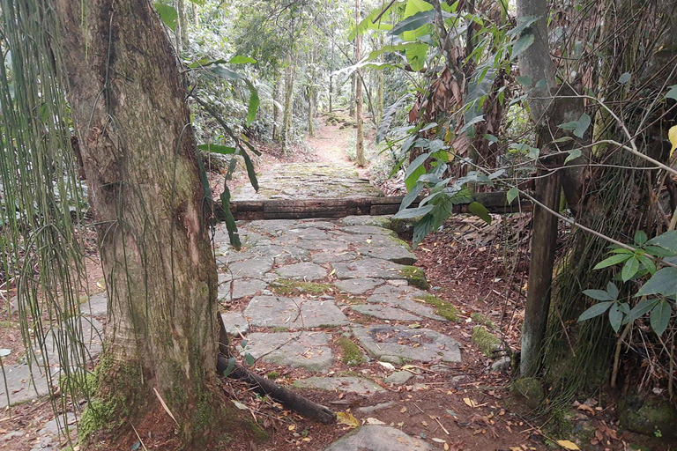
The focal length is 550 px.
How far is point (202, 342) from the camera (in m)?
2.280
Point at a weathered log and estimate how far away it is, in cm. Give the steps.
Position in the image: (352, 206)
Opposite edges: (214, 211), (529, 203)
Size in the image = √((529 - 214)² + (211 - 203)²) = 315 px
Actual size ≈ 190.6 cm
Distance = focal length × actual size / size in the image = 550 × 190.6 / 315 = 332.8 cm
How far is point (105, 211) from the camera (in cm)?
207.5
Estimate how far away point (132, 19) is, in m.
2.002
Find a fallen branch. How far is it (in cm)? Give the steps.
Position in the image: (270, 385)
Opposite edges: (219, 350), (329, 424)
Size in the image = √((329 - 219)² + (424 - 350)²) = 133 px
Actual size ≈ 64.9 cm
Distance = focal length × actual size / size in the image = 550 × 64.9 / 133 = 268.4 cm
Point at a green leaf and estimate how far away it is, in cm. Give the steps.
Position in the image: (230, 218)
Opposite edges: (224, 182), (237, 249)
Size in the image = √((237 - 224)² + (249 - 182)²) = 68 px
Actual size ≈ 31.5 cm
Distance = focal length × actual size / size in the image = 550 × 31.5 / 68 = 254.8 cm
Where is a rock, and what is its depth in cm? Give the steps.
Position in the image: (412, 337)
Opposite edges: (355, 336), (460, 351)
Size in the image = √((460 - 355)² + (351 - 336)²) = 106 px
Actual size ≈ 69.9 cm
Distance = focal length × actual size / size in the image = 550 × 69.9 / 106 = 362.7 cm
